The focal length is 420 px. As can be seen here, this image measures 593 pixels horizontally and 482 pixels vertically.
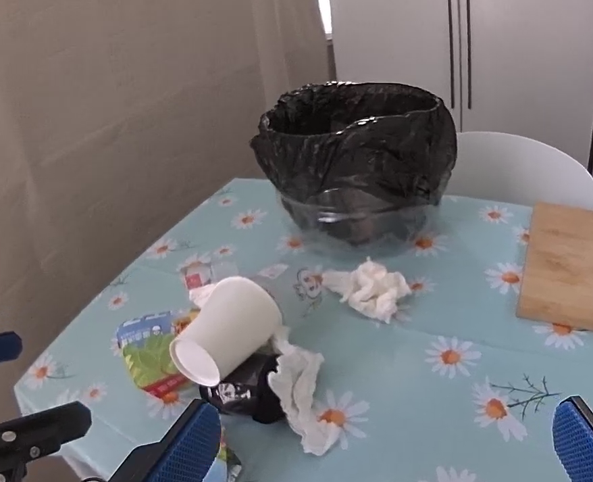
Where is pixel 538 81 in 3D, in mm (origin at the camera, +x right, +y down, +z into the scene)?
(807, -588, 1200)

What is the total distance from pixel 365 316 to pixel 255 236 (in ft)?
0.870

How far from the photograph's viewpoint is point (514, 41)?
117.4 centimetres

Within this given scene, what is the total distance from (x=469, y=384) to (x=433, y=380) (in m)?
0.035

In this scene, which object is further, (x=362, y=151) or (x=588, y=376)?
(x=362, y=151)

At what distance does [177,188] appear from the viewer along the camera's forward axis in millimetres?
1028

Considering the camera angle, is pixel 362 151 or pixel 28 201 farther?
pixel 28 201

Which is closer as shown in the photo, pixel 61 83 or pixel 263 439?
pixel 263 439

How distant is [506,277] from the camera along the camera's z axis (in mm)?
462

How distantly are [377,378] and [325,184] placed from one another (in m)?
0.220

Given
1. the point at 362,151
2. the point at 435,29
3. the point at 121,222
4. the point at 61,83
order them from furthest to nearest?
1. the point at 435,29
2. the point at 121,222
3. the point at 61,83
4. the point at 362,151

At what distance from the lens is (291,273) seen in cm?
55.6

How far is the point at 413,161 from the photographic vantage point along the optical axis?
45.3 cm

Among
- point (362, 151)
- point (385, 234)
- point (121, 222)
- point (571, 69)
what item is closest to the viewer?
point (362, 151)

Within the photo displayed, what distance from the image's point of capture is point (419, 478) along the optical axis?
28.6 centimetres

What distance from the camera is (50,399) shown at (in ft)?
1.479

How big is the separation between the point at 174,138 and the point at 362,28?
88.9 cm

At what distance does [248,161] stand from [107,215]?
0.515 metres

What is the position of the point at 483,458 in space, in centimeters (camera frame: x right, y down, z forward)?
(14.9, 17.9, 28.4)

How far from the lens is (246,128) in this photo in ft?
4.000

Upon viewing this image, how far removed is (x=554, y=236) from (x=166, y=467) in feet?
1.811

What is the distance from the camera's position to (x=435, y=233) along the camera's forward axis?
0.571m

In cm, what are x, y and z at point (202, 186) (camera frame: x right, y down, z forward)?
(-25.5, -14.7, 110.3)
